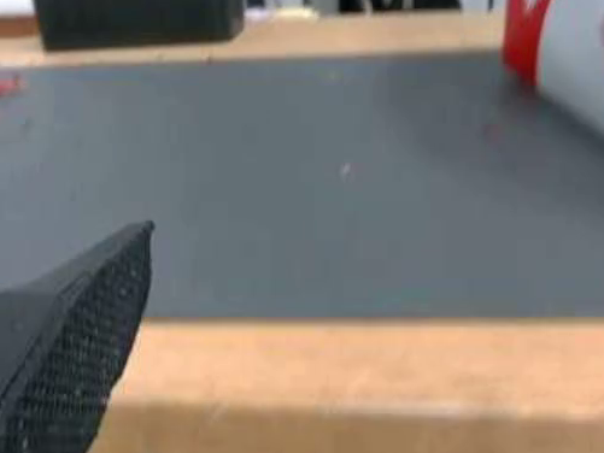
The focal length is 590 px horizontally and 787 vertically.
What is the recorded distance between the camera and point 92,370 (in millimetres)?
96

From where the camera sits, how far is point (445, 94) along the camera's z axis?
45.8cm

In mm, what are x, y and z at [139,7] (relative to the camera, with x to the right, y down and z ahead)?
(-183, -186, 674)

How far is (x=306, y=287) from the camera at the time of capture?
0.806ft

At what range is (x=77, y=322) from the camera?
0.091 metres

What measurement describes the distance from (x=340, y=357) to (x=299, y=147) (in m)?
0.189

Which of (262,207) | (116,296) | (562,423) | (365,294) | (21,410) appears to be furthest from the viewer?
(262,207)

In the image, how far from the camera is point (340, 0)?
2554 mm

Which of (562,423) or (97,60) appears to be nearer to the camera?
(562,423)

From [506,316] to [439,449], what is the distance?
0.053m

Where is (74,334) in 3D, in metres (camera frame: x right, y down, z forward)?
(-0.034, 0.012, 0.091)

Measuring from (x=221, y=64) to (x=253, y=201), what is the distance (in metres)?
0.302

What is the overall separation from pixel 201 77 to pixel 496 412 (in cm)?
42.5

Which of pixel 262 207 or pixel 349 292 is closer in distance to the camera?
pixel 349 292

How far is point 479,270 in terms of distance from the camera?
24.4 centimetres

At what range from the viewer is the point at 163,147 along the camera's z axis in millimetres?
399

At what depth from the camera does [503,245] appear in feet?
0.851

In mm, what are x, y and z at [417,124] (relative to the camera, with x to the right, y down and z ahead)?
(81, -53, 402)

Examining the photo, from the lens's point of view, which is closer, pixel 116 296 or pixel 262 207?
pixel 116 296

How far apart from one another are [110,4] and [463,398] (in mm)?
602

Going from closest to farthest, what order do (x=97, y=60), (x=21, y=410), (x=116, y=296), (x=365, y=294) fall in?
(x=21, y=410), (x=116, y=296), (x=365, y=294), (x=97, y=60)

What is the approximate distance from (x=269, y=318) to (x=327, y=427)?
0.165 ft

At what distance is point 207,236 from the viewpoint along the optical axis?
0.290 meters
